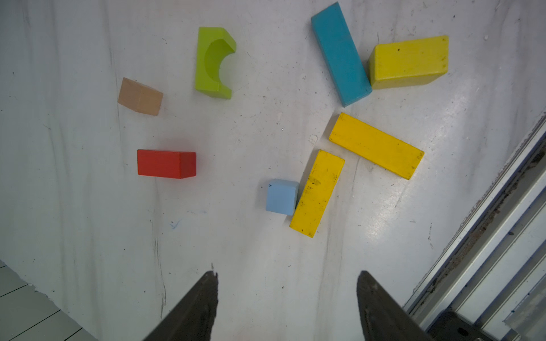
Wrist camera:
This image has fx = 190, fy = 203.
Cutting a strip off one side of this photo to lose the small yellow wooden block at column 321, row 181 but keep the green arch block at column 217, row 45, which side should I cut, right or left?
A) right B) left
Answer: A
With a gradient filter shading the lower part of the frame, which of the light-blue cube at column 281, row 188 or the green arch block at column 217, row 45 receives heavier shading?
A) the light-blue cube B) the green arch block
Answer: A
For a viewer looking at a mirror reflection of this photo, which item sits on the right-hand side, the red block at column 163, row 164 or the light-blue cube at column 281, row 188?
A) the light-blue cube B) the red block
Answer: B
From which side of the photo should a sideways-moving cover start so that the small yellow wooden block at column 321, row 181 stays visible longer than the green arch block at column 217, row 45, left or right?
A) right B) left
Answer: B
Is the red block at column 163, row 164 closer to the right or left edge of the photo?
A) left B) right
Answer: A
